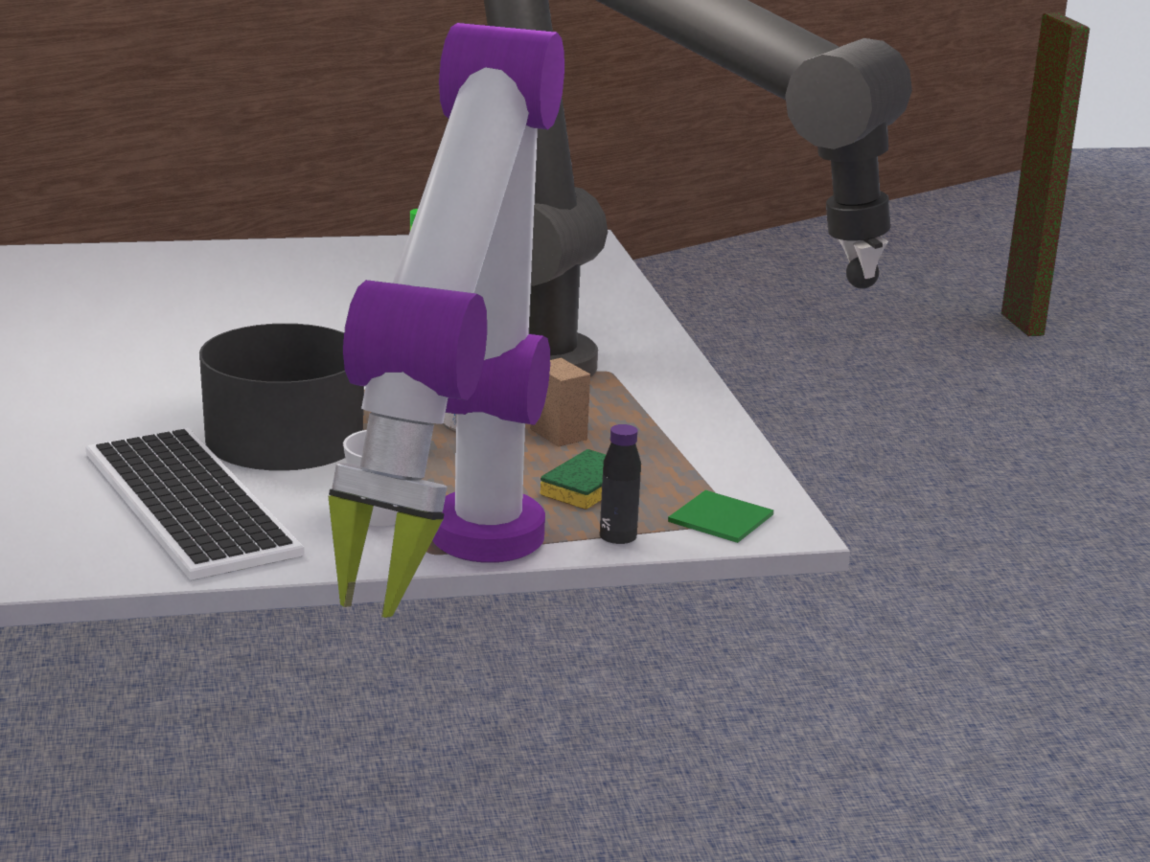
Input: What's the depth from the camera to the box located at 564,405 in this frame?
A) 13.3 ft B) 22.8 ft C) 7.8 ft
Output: C
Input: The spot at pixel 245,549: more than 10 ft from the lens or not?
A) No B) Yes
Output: A
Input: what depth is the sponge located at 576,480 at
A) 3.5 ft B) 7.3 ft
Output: B
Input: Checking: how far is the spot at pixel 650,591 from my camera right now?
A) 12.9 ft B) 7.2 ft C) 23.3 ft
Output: A
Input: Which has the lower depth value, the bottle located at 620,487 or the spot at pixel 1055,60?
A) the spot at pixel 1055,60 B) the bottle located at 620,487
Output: B
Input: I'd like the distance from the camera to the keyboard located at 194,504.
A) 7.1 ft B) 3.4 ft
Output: A
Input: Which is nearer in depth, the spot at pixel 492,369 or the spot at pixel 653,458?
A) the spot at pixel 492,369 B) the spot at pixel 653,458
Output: A
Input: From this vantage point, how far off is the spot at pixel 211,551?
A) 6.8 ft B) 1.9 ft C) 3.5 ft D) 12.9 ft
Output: A
